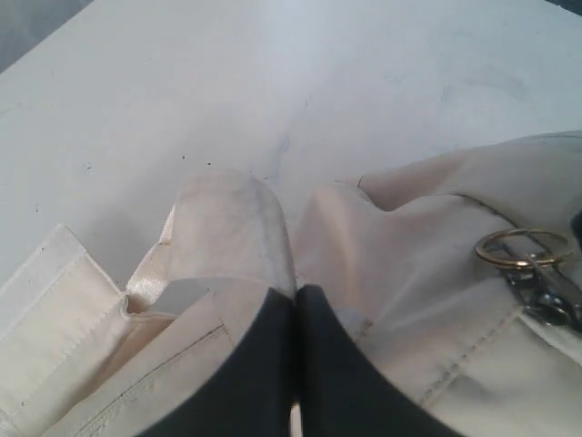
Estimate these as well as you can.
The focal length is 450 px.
### Work out how far the spot at pixel column 21, row 154 is from the camera's viewpoint. [m] Reply in plain English.
Somewhere near 0.403 metres.

### Quick sanity check: the spot at pixel column 92, row 211 more than 0.8 metres out from the camera?
No.

### Depth to the spot at pixel column 493, row 96, please. [m] Reply in plain English.
About 0.437 metres from the camera.

### I want the one farther from the camera, the spot at pixel column 42, row 31 or the spot at pixel column 320, row 400. Reply in plain English.
the spot at pixel column 42, row 31

